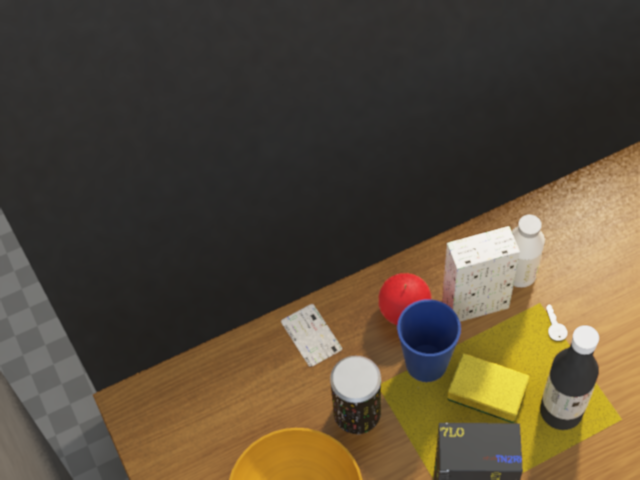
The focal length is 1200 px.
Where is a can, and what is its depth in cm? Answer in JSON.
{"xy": [356, 394], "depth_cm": 155.4}
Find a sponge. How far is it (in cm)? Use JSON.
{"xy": [488, 388], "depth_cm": 164.7}
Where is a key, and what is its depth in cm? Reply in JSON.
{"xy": [556, 327], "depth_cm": 171.8}
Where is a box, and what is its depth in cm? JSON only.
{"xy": [480, 273], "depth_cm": 162.1}
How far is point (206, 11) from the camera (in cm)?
160.6
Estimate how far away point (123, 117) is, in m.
1.70
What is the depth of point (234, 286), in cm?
223.7
